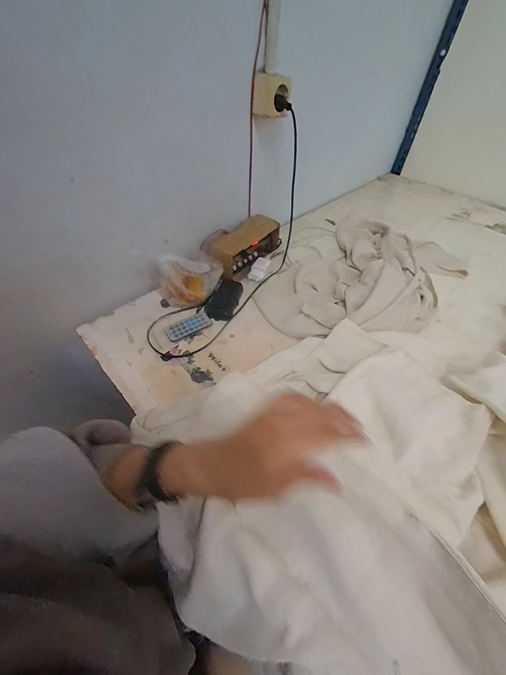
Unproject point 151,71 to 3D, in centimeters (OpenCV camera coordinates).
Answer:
(-9.8, -25.7, 25.8)

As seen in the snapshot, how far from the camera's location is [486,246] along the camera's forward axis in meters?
0.687

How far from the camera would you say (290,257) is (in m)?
0.654

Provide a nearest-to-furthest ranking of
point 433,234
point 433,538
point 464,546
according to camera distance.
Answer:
point 433,538 < point 464,546 < point 433,234

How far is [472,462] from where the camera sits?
32.1 centimetres

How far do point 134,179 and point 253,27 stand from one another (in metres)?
0.289

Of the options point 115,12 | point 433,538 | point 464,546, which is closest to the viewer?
point 115,12

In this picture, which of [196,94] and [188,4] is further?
[196,94]

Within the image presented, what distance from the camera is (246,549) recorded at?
0.982 feet

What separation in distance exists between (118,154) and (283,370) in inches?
14.11

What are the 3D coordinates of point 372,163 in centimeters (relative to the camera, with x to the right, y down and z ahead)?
(40.8, -59.2, 91.2)

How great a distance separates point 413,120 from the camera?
878 mm

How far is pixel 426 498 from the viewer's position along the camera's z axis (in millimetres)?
299

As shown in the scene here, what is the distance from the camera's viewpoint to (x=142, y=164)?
0.364 metres

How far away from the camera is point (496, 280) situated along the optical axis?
23.88 inches

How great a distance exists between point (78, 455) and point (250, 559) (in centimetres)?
21.5

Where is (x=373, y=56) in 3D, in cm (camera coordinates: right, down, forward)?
(28.6, -66.4, 63.3)

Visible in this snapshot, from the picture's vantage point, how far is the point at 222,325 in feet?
1.700

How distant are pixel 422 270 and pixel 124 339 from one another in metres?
0.639

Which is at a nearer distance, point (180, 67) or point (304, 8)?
point (180, 67)

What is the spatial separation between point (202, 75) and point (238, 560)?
0.591 meters

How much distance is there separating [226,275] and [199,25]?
1.155ft
